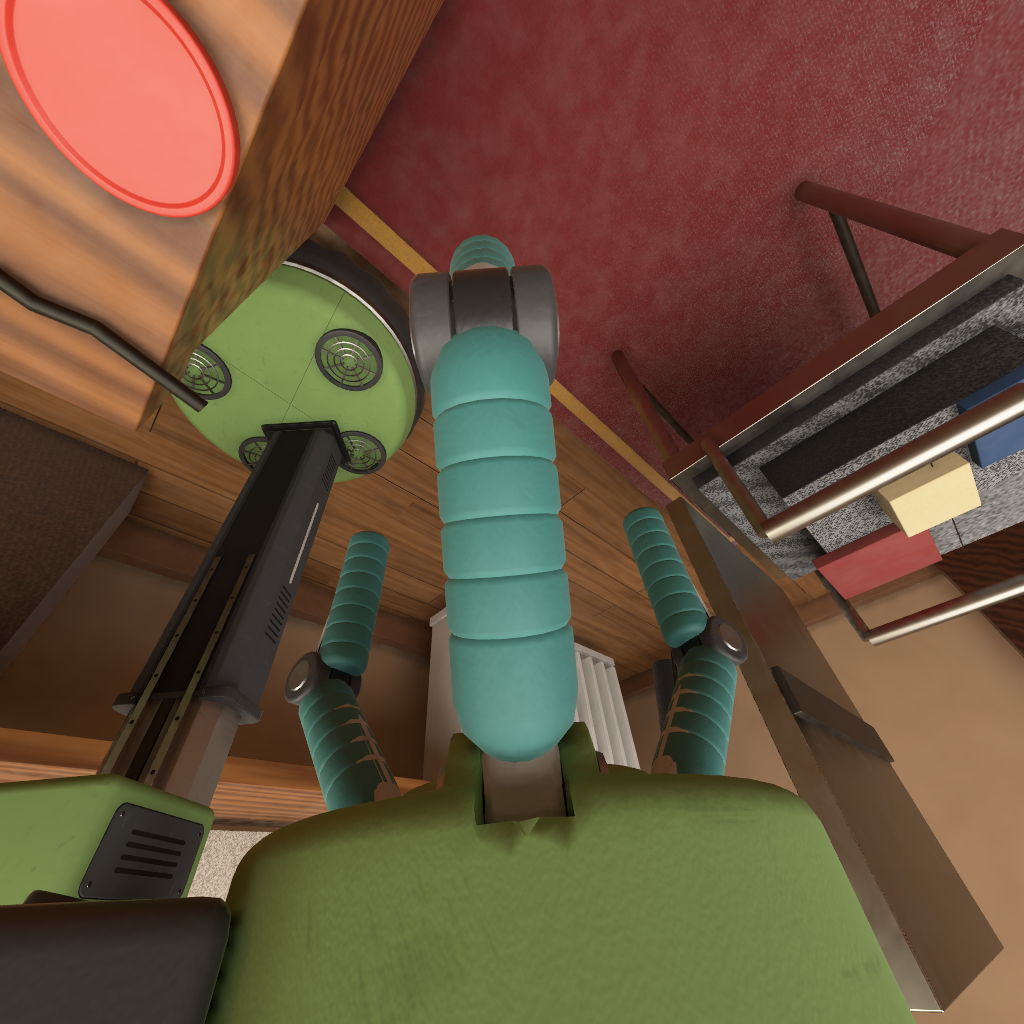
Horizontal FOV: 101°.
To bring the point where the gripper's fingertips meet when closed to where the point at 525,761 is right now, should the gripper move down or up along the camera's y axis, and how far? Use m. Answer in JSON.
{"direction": "down", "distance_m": 0.038}

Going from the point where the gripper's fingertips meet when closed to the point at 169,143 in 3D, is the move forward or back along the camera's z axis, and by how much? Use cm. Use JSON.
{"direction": "forward", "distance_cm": 10.8}

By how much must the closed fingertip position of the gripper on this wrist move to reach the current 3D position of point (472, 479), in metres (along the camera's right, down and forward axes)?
(0.000, 0.010, -0.090)

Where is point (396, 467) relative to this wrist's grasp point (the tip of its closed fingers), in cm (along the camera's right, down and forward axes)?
(-38.5, -13.7, 128.1)

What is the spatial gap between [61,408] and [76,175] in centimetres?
136.7

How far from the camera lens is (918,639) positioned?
1931 mm

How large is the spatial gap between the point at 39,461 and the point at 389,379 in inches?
41.79

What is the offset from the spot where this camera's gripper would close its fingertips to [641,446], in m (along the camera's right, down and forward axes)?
(0.433, -0.204, 1.260)

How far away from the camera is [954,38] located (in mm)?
767

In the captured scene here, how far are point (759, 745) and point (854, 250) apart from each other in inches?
89.17

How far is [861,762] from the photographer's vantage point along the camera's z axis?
2.067 ft

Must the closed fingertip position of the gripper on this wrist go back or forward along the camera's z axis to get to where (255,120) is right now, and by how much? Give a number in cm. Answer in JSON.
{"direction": "forward", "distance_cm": 10.9}

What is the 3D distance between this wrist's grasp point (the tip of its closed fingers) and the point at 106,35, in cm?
31.1

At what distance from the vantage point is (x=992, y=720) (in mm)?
1670

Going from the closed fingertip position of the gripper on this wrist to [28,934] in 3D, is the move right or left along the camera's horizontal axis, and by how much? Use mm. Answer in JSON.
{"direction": "left", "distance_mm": 35}

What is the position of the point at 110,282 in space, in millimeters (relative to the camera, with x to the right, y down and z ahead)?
(-280, -160, 293)

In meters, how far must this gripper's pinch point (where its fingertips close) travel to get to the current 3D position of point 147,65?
0.299

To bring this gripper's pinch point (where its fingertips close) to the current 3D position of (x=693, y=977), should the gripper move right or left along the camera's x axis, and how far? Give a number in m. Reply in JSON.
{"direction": "right", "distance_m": 0.017}

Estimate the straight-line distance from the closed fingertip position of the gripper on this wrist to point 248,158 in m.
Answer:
0.286

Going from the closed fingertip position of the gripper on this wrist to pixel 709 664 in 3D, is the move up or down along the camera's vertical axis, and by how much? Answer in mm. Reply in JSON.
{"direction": "down", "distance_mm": 53}
